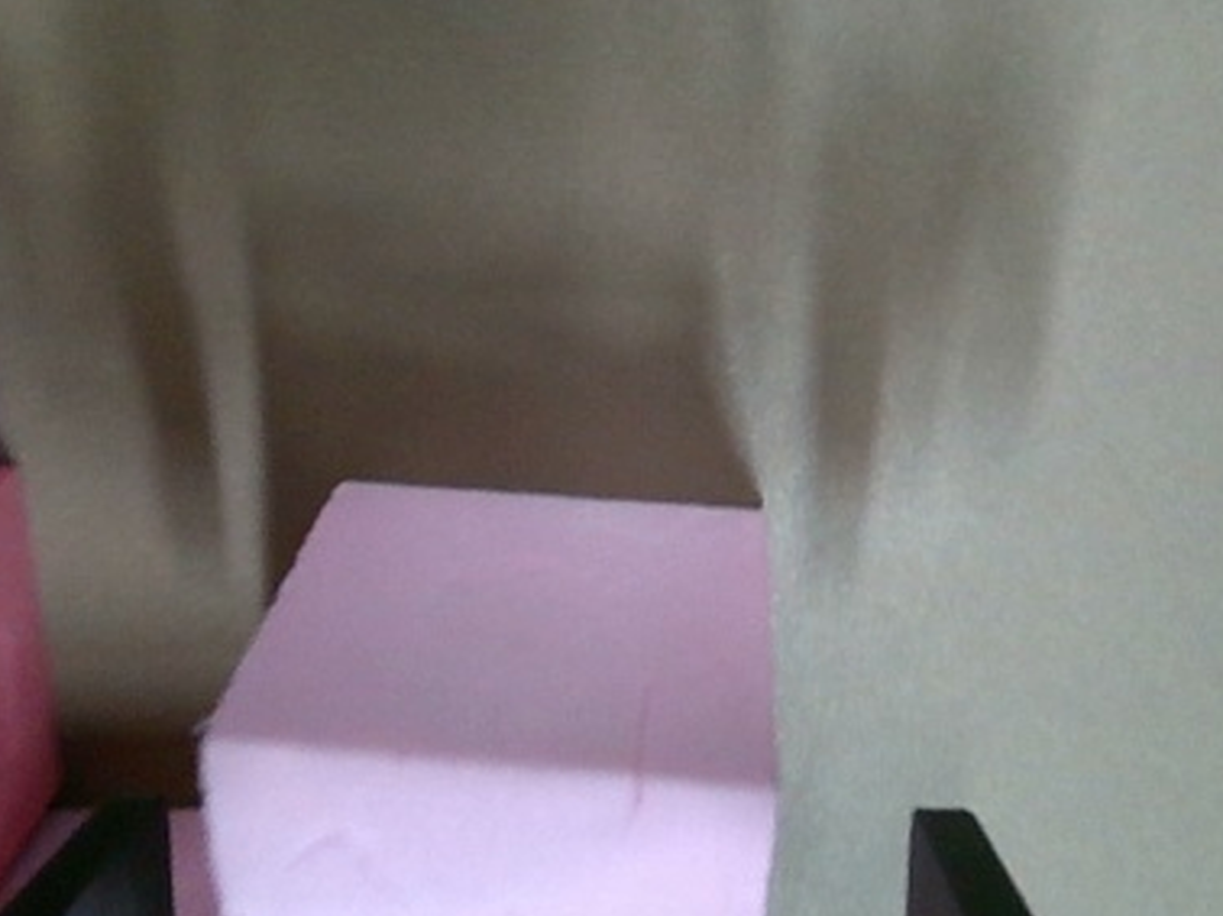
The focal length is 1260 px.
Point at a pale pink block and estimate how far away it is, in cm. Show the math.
Position in the image: (490, 856)
Endpoints: (204, 803), (773, 841)
Size in pixels = sqrt((773 - 204)^2 + (841 - 803)^2) = 570 px
True size ≈ 5.9 cm
Depth = focal length * true size / size in pixels = 1260 * 5.9 / 570 = 13.0 cm
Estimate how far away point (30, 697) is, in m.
0.19
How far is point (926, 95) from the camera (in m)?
0.16
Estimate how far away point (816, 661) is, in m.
0.19
